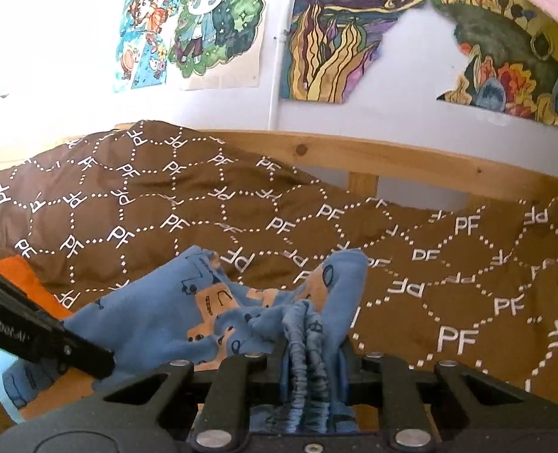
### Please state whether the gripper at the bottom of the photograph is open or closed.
The gripper is partly open, with fabric between its two sides.

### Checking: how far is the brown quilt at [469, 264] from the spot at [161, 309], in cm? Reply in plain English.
~31.9 cm

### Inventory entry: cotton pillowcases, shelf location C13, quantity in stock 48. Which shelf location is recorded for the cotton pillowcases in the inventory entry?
The recorded shelf location is C13.

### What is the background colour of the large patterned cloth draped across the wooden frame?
The background colour of the cloth is brown.

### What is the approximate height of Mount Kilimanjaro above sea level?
Approximately 5,895 metres

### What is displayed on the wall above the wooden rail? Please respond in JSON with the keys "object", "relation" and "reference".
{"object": "colourful pictures", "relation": "on", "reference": "wall"}

